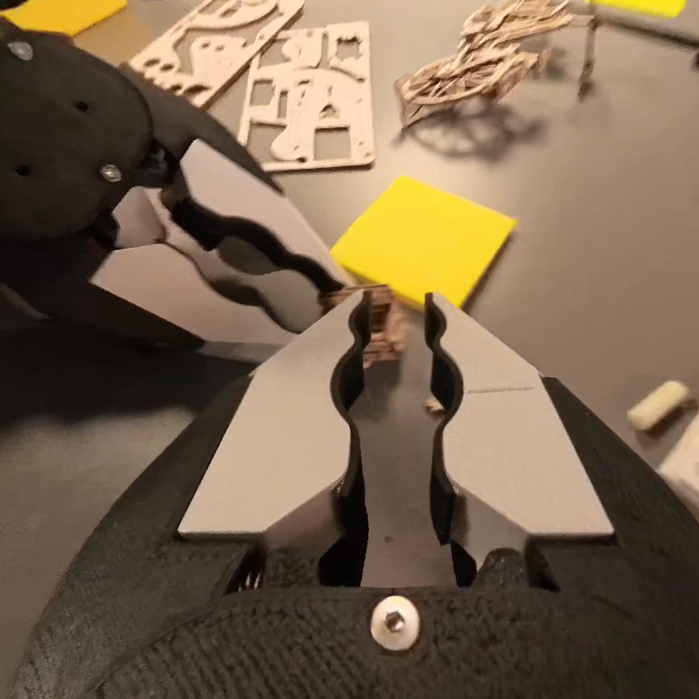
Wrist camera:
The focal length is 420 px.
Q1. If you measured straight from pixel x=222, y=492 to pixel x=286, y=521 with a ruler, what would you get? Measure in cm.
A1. Close to 1.3 cm.

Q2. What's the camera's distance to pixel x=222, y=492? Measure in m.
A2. 0.074 m.

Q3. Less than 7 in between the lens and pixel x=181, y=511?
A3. Yes

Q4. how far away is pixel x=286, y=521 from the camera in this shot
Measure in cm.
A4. Looks like 6.8 cm.

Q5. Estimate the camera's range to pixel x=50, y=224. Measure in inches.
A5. Estimated at 5.6 in.

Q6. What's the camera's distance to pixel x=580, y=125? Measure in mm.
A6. The camera is 266 mm from pixel x=580, y=125.

